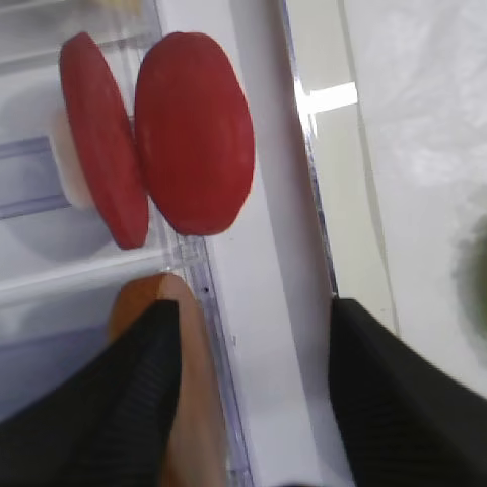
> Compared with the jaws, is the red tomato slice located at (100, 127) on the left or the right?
Left
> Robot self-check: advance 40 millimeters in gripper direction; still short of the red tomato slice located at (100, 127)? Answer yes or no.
Yes
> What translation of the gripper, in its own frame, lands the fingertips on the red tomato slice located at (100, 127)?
Left 52 millimeters, up 37 millimeters and forward 70 millimeters
